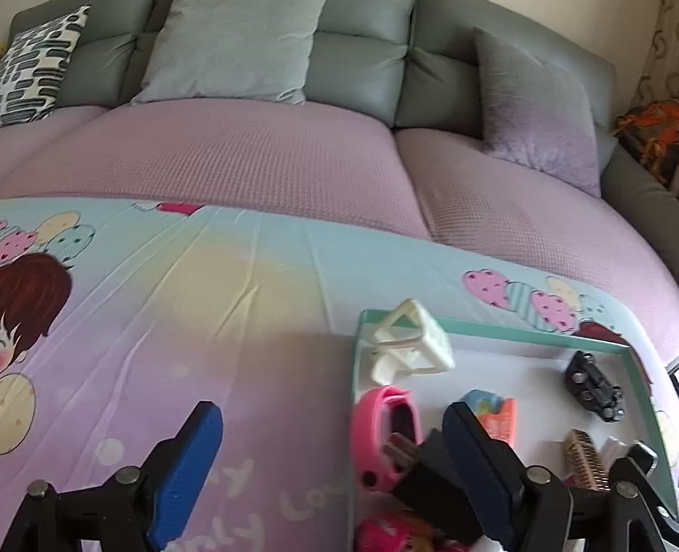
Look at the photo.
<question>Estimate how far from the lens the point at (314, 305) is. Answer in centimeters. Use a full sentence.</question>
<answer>The point at (314, 305) has a depth from the camera of 25.8 centimeters.</answer>
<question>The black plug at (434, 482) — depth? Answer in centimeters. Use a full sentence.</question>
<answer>Measured from the camera, the black plug at (434, 482) is 12.3 centimeters away.</answer>
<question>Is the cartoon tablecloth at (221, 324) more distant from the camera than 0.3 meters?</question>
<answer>nope</answer>
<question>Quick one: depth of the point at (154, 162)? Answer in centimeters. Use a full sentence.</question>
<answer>The distance from the camera to the point at (154, 162) is 41.0 centimeters.</answer>
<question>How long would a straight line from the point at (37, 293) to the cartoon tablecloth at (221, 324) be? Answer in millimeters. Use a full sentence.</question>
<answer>The distance separating the point at (37, 293) and the cartoon tablecloth at (221, 324) is roughly 179 millimeters.</answer>
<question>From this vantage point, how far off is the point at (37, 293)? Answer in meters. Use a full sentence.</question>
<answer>The z-distance from the camera to the point at (37, 293) is 0.208 meters.</answer>
